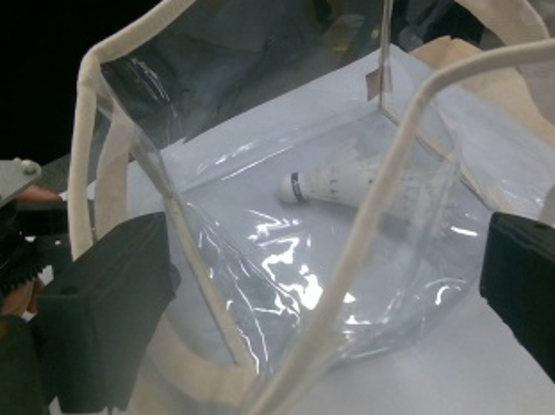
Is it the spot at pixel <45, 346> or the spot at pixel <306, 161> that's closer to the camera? The spot at pixel <45, 346>
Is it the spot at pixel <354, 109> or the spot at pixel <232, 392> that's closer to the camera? The spot at pixel <232, 392>
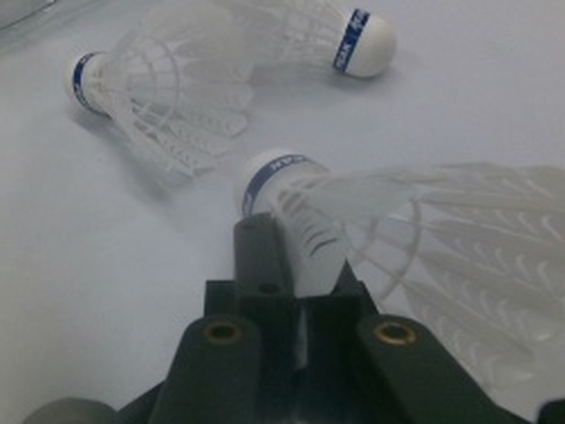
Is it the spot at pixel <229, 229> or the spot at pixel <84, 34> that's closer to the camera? The spot at pixel <229, 229>
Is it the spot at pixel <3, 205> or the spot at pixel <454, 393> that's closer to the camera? The spot at pixel <454, 393>
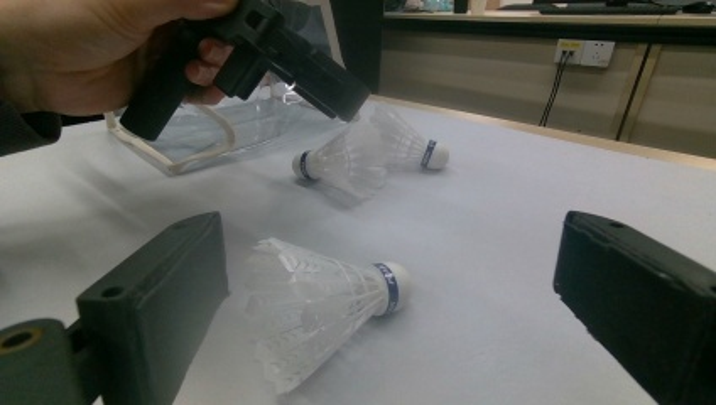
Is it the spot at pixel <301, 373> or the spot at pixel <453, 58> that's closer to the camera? The spot at pixel <301, 373>
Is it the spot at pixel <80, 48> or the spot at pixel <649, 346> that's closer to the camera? The spot at pixel <649, 346>
